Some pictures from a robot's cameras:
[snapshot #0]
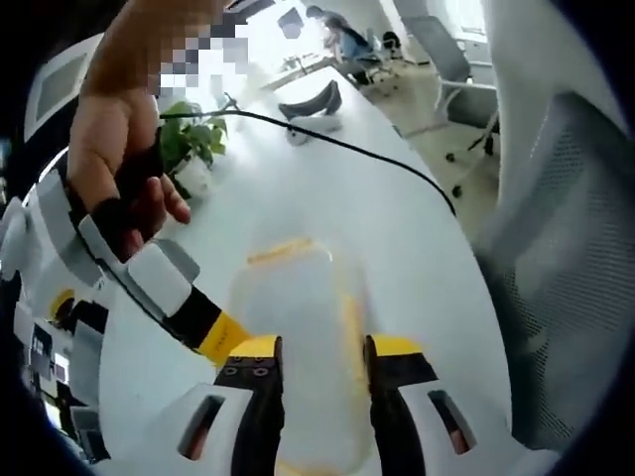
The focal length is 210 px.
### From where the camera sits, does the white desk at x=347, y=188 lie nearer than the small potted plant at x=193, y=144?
yes

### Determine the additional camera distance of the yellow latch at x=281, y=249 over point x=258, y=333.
approx. 6.2 cm

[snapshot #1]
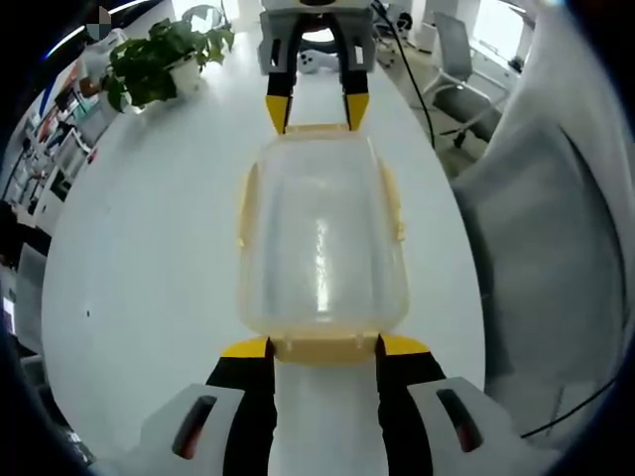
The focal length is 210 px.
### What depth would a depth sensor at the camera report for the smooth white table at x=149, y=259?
approx. 20.7 cm

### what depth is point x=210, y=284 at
approx. 19.6 cm

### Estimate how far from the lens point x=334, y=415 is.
approx. 14.3 cm

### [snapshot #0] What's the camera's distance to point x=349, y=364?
approx. 16.4 cm

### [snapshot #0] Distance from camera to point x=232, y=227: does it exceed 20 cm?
yes

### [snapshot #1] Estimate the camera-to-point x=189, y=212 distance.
approx. 23.2 cm

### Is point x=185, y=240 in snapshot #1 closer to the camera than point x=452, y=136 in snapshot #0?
yes

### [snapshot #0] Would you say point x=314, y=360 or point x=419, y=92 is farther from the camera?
point x=419, y=92

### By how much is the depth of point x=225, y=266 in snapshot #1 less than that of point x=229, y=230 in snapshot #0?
15.9 cm

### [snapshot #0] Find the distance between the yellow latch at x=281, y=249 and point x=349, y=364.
approx. 17.2 cm

